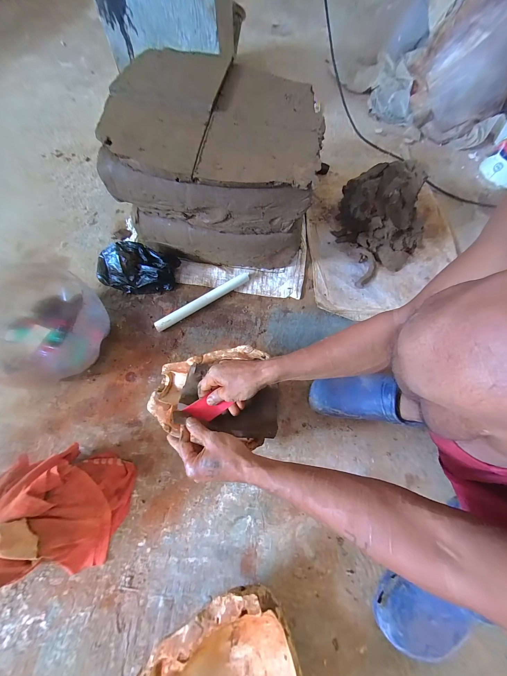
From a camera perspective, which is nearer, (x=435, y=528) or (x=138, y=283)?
(x=435, y=528)

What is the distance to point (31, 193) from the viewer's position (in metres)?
0.73

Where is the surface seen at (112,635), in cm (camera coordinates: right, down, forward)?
(-22.2, 46.6, 36.1)

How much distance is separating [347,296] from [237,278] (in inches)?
11.79

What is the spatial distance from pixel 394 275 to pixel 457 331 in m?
0.61

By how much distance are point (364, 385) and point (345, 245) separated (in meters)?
0.42

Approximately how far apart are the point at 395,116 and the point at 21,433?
1.56 meters

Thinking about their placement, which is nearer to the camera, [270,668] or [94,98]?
[270,668]

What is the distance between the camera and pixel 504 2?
718 millimetres

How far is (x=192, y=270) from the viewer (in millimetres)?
624

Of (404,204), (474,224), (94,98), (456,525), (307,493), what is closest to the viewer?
(456,525)

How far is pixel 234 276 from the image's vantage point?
24.79 inches

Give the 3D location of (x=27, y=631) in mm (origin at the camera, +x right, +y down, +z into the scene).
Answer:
(-347, 450, 354)

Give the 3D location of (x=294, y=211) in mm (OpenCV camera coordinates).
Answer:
(82, -249, 453)

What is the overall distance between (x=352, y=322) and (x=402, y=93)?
1.05 metres

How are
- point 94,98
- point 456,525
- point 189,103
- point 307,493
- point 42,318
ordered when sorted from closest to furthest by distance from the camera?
point 456,525, point 307,493, point 189,103, point 42,318, point 94,98

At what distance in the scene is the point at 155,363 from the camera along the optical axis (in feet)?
1.73

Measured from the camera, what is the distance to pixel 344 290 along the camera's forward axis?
629mm

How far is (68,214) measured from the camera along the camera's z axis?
692 millimetres

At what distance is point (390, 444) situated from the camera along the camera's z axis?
484mm

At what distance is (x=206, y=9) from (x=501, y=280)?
1055 millimetres

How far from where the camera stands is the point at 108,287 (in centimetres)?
59.4
